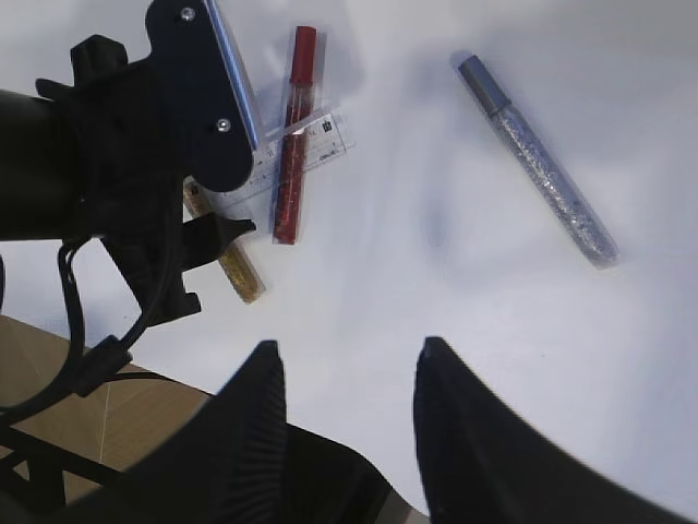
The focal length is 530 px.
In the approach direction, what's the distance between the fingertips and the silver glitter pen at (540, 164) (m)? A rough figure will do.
0.17 meters.
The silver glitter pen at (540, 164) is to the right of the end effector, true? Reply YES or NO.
YES.
